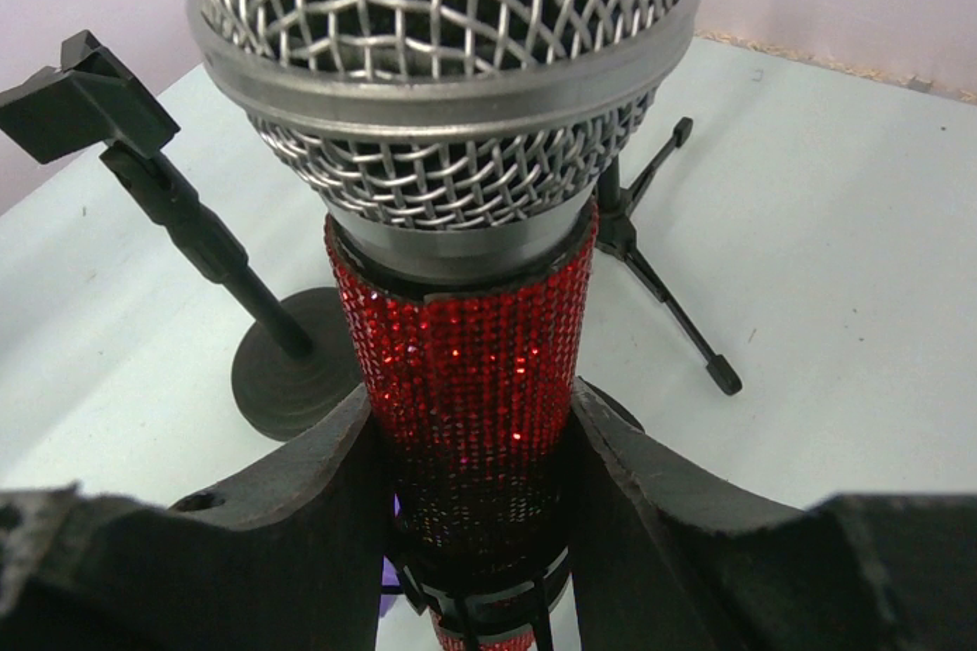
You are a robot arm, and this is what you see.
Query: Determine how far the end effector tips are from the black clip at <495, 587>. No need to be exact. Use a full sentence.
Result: The separation between the fingertips and the black clip at <495, 587> measures 0.05 meters.
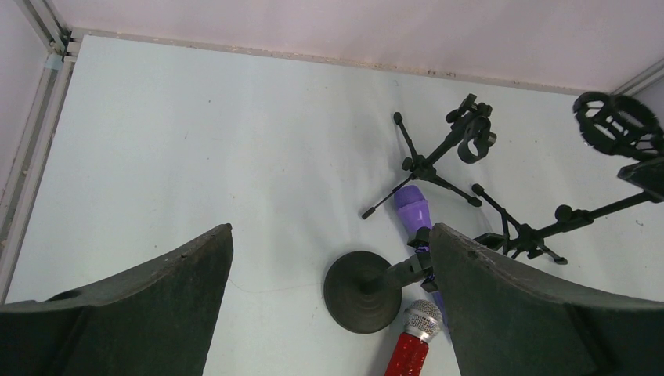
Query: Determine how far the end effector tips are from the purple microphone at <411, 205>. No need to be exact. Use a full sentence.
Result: The separation between the fingertips and the purple microphone at <411, 205> measures 0.36 meters.
